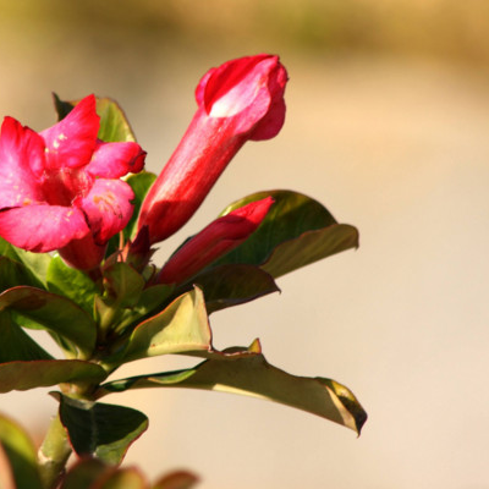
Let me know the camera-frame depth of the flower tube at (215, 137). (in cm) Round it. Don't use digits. thirty-four centimetres
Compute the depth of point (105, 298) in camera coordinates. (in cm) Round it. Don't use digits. thirty-four centimetres
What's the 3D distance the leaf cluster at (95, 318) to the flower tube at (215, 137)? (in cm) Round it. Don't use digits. five centimetres
